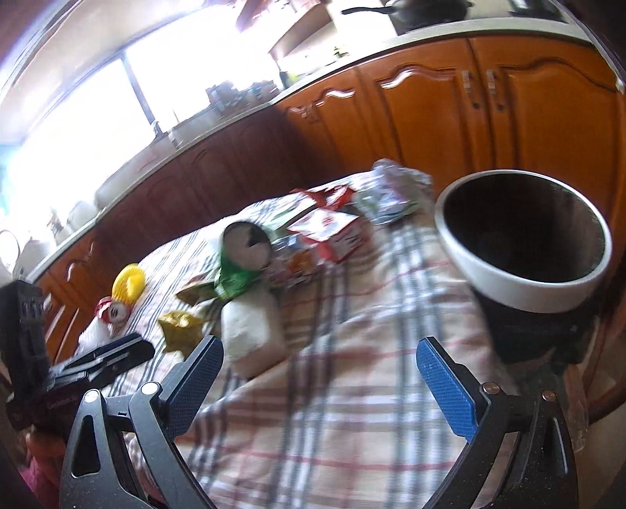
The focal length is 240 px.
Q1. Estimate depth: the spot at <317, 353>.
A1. 16.8 centimetres

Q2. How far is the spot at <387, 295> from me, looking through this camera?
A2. 19.7 centimetres

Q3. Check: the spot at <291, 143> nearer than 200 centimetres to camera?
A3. Yes

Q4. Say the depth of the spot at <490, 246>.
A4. 26.7 centimetres

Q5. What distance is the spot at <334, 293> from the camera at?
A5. 22.7 centimetres

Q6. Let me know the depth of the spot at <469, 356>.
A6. 12.1 centimetres

